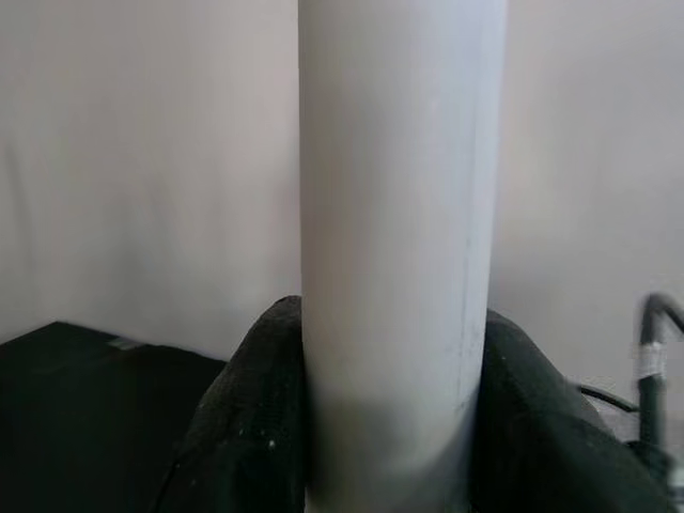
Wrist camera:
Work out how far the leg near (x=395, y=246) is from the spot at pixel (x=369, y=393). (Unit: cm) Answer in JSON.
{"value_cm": 2.2}
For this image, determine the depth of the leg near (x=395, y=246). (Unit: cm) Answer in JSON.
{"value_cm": 5.9}
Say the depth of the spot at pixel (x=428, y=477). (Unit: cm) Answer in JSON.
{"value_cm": 6.6}
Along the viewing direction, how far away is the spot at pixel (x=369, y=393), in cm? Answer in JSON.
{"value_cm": 6.4}
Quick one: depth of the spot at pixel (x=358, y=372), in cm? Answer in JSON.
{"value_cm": 6.3}
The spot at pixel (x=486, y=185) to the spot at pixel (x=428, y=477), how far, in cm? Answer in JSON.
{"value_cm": 4.5}
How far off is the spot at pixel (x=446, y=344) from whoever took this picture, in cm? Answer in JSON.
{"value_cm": 6.3}
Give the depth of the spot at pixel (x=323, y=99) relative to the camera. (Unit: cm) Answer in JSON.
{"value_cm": 6.1}
